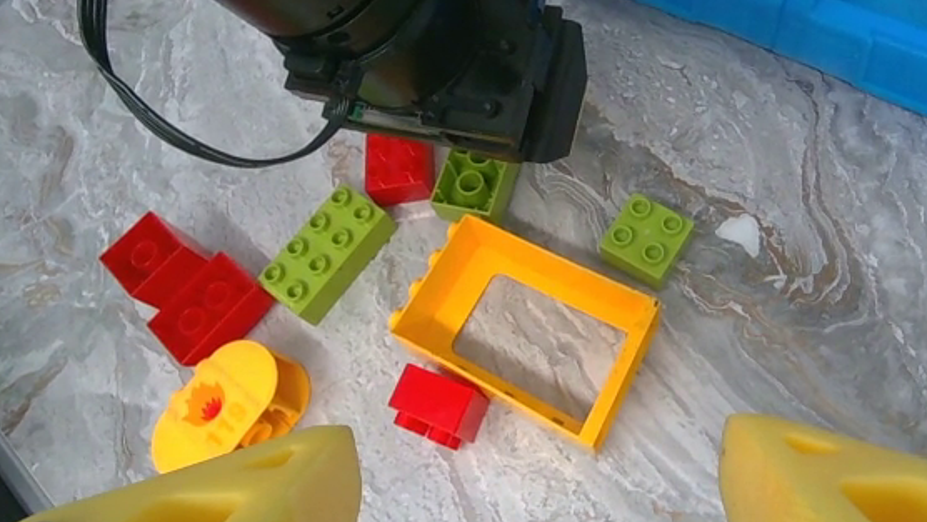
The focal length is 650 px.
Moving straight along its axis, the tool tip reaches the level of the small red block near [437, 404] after 5.2 inches.
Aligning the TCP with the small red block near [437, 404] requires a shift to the left.
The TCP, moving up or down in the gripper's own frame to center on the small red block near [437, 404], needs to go 4.4 inches down.
